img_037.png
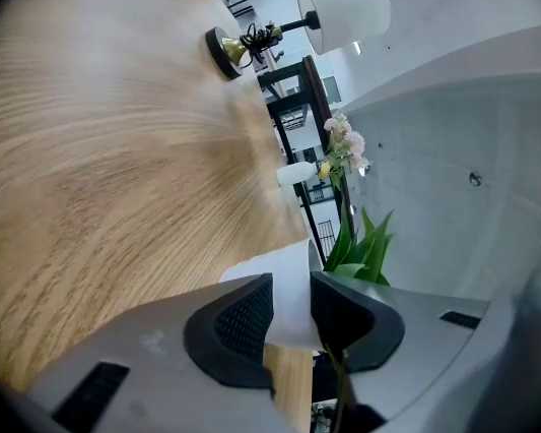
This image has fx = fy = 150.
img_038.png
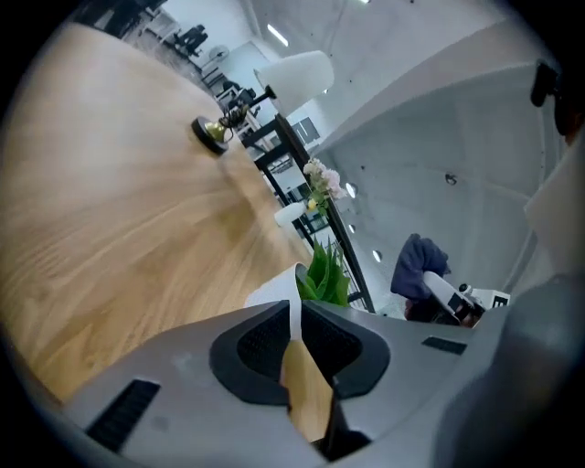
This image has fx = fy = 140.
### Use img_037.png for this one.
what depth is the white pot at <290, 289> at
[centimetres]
10.5 cm

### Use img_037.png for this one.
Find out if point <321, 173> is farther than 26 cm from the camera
Yes

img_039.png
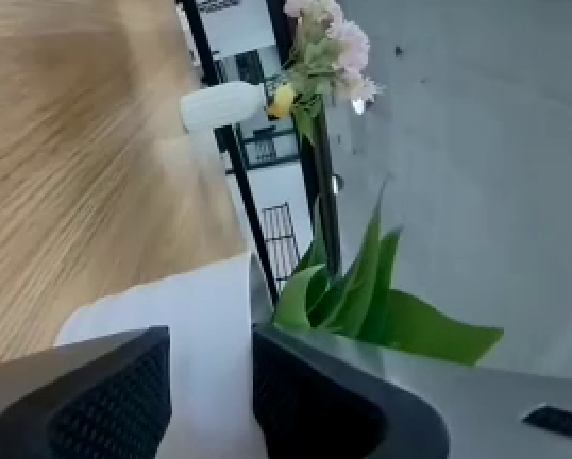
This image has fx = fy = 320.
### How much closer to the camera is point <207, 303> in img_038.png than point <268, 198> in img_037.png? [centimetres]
21.7 cm

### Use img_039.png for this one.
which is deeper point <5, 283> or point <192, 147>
Point <192, 147>

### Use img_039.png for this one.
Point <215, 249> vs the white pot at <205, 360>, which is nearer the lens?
The white pot at <205, 360>

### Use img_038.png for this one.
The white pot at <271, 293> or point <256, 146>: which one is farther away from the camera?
Point <256, 146>

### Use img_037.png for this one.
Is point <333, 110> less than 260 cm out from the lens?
No

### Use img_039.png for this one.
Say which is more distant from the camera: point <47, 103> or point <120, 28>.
Point <120, 28>

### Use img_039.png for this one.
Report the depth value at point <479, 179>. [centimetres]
365.9 cm

